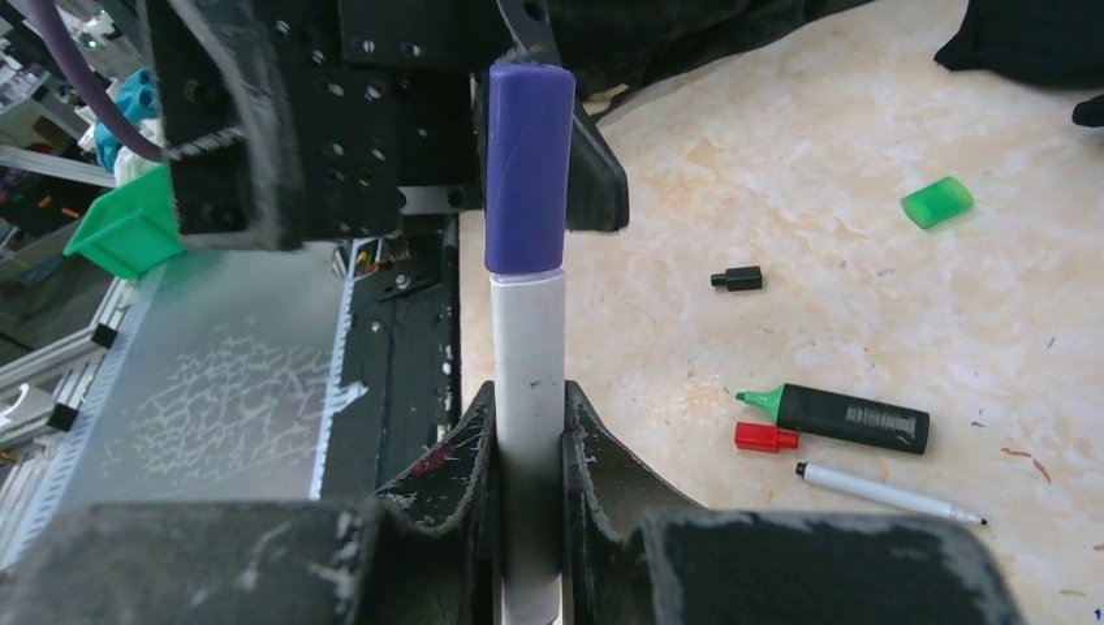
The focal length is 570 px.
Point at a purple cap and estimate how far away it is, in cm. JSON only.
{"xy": [530, 87], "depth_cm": 7.6}
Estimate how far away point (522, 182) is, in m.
0.082
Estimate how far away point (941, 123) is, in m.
0.403
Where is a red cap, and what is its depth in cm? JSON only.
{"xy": [760, 436], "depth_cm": 32.2}
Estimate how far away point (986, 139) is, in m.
0.380
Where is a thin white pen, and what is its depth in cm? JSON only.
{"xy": [822, 475], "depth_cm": 29.9}
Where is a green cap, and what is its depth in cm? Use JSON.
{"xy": [940, 201], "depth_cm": 35.4}
